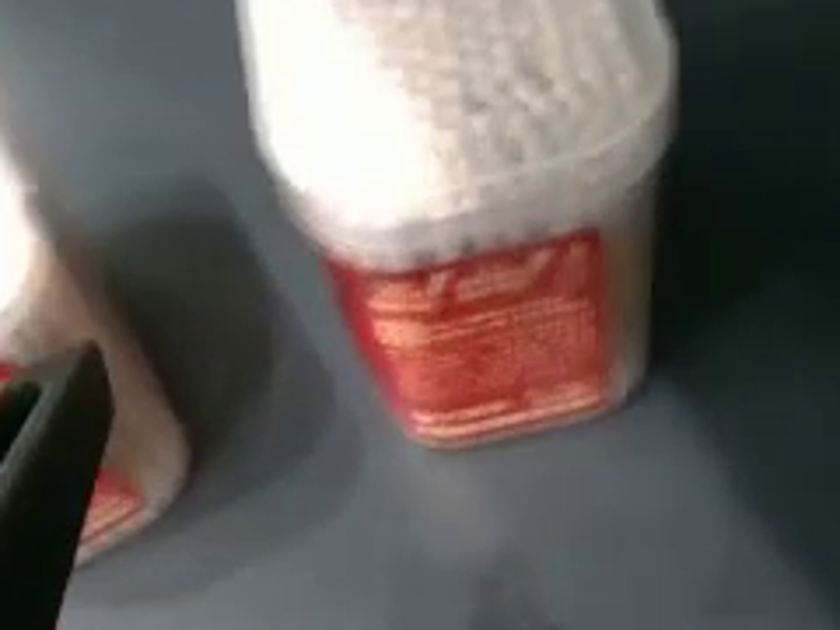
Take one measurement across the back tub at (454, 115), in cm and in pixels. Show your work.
Real span ≈ 6.6 cm
Edges: (267, 163), (677, 60)
Apparent span = √((677 - 267)² + (163 - 60)²) = 423 px
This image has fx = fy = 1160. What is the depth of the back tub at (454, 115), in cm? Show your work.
Distance = focal length · real span / apparent span = 1160 · 6.6 / 423 = 18.1 cm
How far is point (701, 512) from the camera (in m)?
0.21
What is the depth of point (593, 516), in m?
0.22
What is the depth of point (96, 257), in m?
0.28
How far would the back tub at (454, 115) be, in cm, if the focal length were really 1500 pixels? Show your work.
Distance = focal length · real span / apparent span = 1500 · 6.6 / 423 = 23.4 cm
